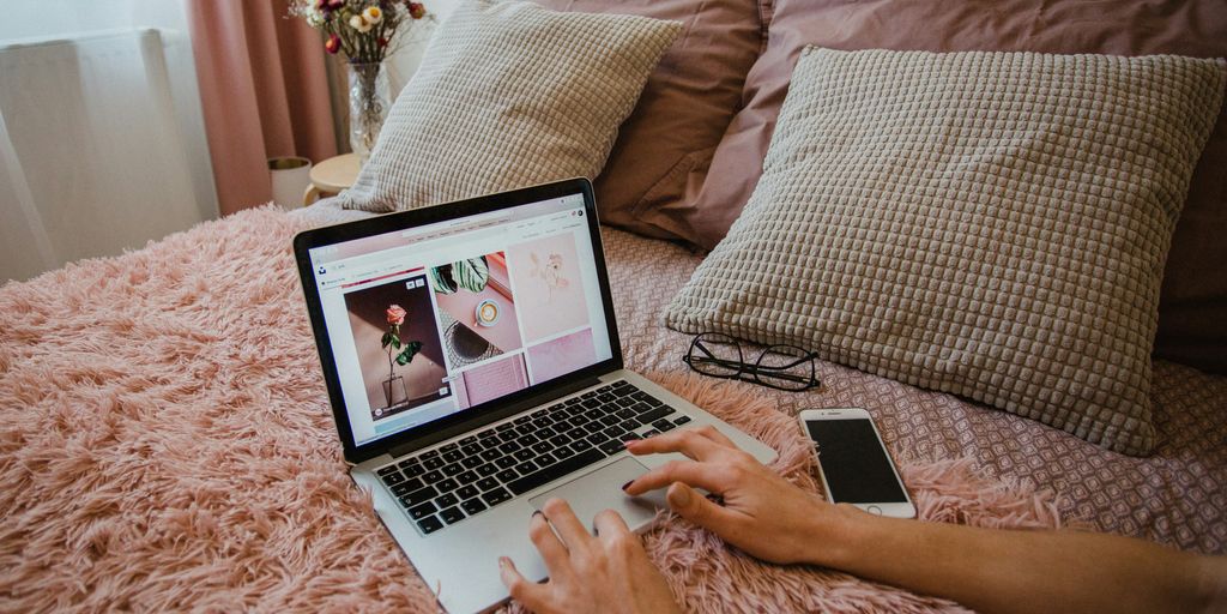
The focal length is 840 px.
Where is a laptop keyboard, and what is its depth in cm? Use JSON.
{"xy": [523, 455], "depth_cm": 73.2}
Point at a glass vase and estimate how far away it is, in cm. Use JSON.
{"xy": [367, 106], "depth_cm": 181.5}
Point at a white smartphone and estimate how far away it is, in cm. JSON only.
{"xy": [857, 462], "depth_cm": 74.8}
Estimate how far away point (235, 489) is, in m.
0.68
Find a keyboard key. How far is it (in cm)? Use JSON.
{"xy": [555, 471], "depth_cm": 71.2}
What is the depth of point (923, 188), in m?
0.88
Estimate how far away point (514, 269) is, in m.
0.81
